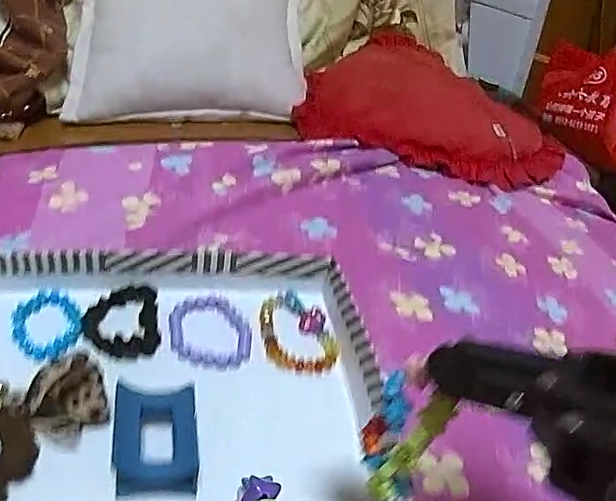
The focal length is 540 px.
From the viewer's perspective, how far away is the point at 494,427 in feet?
1.176

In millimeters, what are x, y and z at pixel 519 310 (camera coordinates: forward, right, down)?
(491, 205, 50)

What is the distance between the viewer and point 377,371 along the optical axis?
334mm

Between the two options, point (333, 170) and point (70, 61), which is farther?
point (70, 61)

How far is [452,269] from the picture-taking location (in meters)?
0.527

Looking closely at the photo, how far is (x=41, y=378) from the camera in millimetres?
277

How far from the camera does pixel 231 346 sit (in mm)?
378

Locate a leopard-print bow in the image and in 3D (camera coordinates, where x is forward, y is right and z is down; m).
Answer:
(69, 396), at (0.290, -0.143, 0.082)

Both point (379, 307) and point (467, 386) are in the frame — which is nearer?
point (467, 386)

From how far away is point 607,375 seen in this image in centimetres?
15.7

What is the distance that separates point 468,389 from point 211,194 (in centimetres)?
39.5

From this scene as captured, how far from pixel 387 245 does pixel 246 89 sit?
45.3 centimetres

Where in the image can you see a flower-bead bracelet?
(397, 448)

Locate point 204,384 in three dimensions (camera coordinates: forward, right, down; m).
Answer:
(0.344, -0.069, 0.088)

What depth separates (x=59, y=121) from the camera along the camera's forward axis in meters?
0.801

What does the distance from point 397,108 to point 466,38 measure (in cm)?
57.0

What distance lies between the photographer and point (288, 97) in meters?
0.894

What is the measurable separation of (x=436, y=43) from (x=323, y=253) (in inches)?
28.39

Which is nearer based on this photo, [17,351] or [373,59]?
[17,351]
